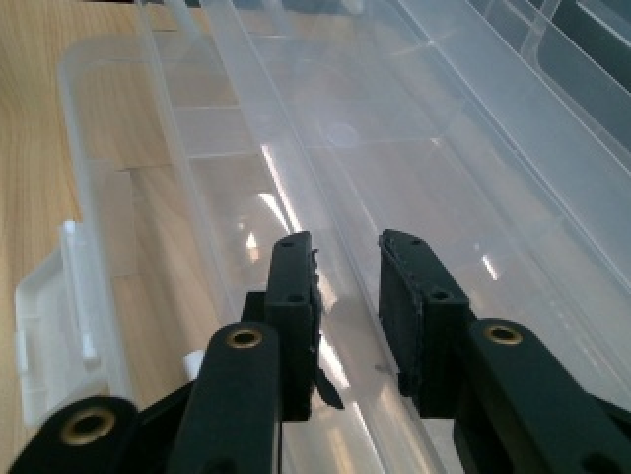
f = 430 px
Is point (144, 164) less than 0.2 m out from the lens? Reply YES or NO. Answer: NO
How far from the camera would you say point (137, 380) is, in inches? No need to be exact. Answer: 9 in
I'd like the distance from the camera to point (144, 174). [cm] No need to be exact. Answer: 32 cm
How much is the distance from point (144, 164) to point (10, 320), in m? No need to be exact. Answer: 0.14 m
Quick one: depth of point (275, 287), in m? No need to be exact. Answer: 0.08 m
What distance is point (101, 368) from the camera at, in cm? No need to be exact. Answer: 15 cm
